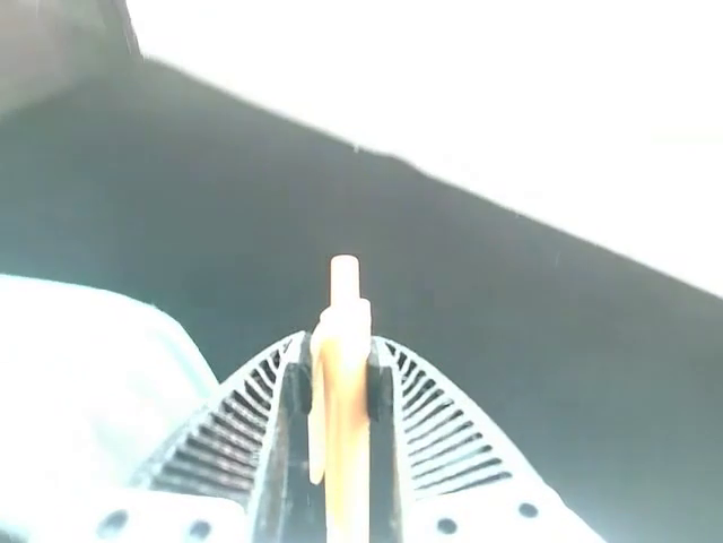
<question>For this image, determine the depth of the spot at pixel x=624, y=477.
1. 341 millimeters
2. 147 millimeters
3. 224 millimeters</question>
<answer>1</answer>
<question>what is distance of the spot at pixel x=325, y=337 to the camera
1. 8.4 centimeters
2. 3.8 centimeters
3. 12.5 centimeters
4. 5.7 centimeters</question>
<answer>3</answer>
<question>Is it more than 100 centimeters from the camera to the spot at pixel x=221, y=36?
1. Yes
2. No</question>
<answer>2</answer>
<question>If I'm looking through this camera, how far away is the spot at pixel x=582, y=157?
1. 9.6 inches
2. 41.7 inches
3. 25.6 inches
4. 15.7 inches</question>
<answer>4</answer>
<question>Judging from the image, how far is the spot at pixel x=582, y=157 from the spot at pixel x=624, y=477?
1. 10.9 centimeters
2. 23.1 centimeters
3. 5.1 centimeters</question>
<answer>2</answer>
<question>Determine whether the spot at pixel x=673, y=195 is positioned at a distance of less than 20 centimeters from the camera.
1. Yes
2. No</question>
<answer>2</answer>
